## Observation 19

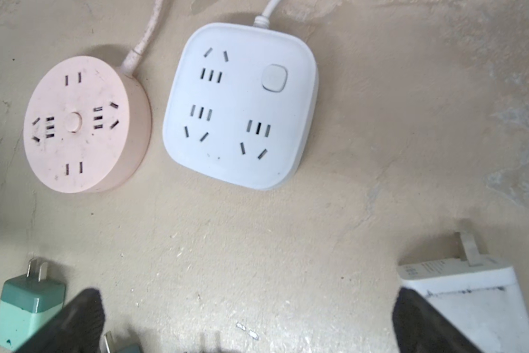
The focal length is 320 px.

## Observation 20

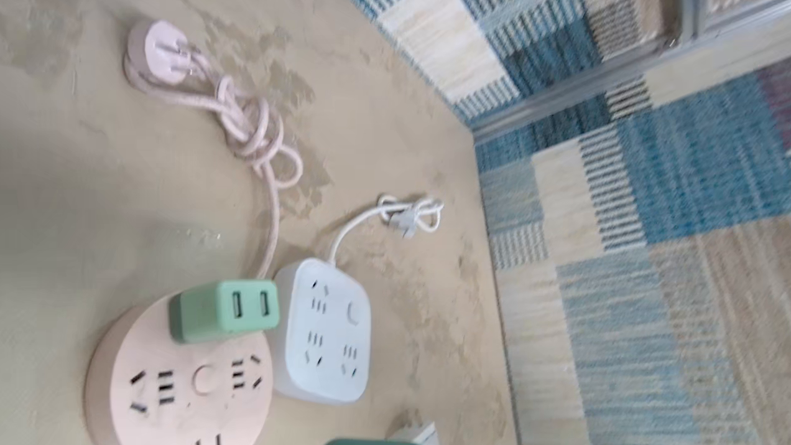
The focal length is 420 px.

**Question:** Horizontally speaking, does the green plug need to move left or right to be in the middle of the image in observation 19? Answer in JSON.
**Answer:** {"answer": "right"}

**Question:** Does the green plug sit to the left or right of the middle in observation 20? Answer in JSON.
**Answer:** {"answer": "left"}

